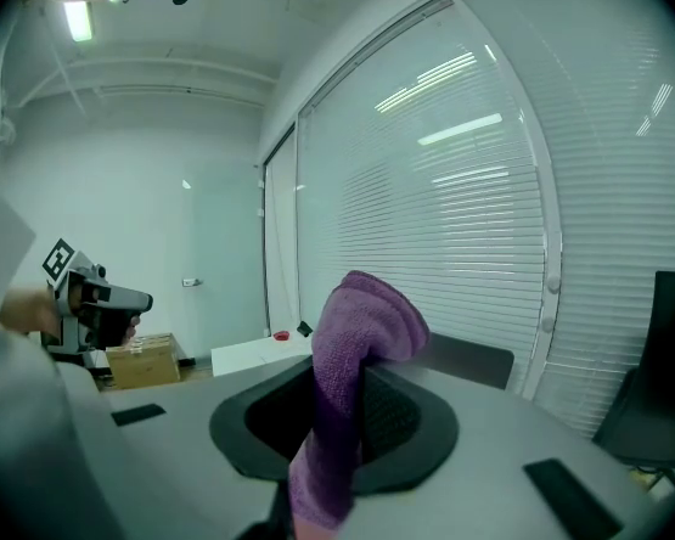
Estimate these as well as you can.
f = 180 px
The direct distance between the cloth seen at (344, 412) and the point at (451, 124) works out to 71.3cm.
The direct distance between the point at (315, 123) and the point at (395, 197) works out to 90.0cm.
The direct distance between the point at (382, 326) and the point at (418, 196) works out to 58.0cm.
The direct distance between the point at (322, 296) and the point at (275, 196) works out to 121.3cm.
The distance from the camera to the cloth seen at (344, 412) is 8.9cm.
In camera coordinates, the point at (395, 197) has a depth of 62.0cm.
